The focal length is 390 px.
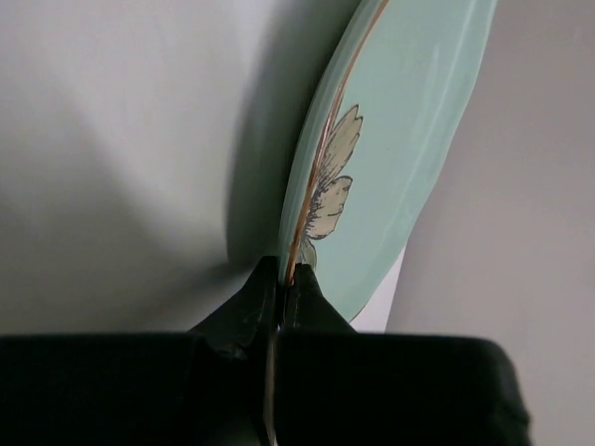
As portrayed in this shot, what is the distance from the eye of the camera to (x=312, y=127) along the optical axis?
0.410ft

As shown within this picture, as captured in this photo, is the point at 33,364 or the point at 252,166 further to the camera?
the point at 252,166

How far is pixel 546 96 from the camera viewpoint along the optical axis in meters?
0.285

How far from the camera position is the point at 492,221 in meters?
0.382

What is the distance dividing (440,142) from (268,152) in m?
0.168

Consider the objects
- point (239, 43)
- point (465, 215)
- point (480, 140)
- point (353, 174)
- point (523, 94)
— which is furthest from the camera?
point (465, 215)

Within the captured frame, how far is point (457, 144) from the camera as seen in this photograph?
0.353 meters

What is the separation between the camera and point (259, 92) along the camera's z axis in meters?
0.108

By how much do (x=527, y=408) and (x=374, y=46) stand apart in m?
0.595

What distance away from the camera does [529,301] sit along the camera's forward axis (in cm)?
41.7

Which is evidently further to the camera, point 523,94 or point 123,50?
point 523,94

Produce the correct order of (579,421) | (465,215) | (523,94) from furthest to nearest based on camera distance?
1. (579,421)
2. (465,215)
3. (523,94)

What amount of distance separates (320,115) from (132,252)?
0.070m

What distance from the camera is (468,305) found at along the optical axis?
48.0 cm

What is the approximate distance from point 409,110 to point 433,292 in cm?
35.8

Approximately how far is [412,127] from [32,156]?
0.192 m

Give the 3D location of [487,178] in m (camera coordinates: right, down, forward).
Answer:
(0.175, -0.041, 0.356)

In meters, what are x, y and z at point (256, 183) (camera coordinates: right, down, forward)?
(-0.013, -0.012, 0.123)

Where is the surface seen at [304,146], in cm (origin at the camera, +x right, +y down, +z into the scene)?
(0.2, -2.4, 12.6)

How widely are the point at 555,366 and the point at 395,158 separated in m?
0.406

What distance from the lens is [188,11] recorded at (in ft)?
0.262

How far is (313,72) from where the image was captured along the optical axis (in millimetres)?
126
